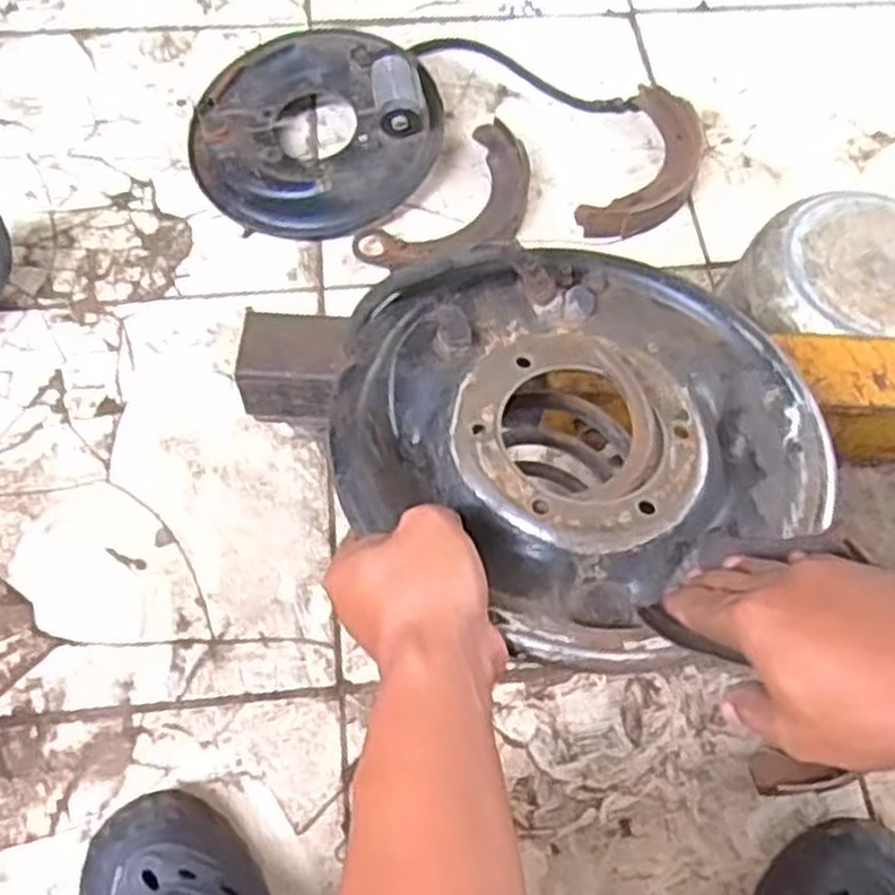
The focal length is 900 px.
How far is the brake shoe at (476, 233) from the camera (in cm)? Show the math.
Opposite edges: (361, 262), (510, 130)
True size parallel to the image plane ≈ 21.2 cm
Apparent size = √((510 - 361)² + (262 - 130)²) = 199 px
Depth = focal length · true size / apparent size = 900 · 21.2 / 199 = 95.9 cm
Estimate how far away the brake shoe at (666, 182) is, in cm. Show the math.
Opposite edges: (663, 87), (586, 238)
True size parallel to the image plane ≈ 18.6 cm
Apparent size = √((663 - 586)² + (238 - 87)²) = 169 px
Depth = focal length · true size / apparent size = 900 · 18.6 / 169 = 99.1 cm
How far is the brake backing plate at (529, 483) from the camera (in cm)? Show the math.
Opposite edges: (331, 460), (838, 460)
True size parallel to the image plane ≈ 27.9 cm
Apparent size = 838 - 331 = 507 px
Depth = focal length · true size / apparent size = 900 · 27.9 / 507 = 49.5 cm
